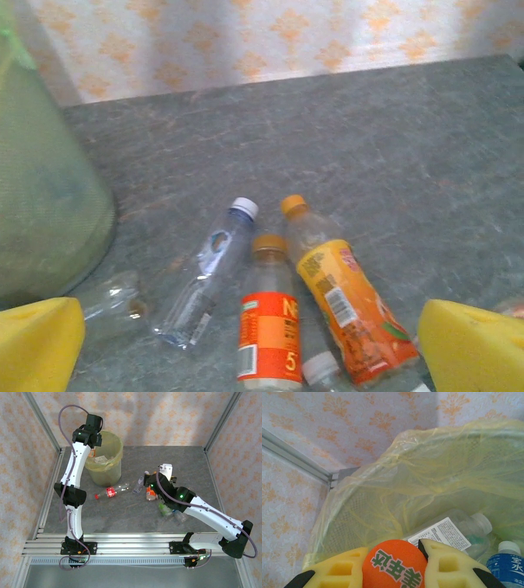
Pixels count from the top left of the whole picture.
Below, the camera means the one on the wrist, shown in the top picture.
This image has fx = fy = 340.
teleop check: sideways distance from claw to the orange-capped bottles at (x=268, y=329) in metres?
0.016 m right
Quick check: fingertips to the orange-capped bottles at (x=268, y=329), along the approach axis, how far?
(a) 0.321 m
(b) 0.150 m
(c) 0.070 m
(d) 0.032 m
(b)
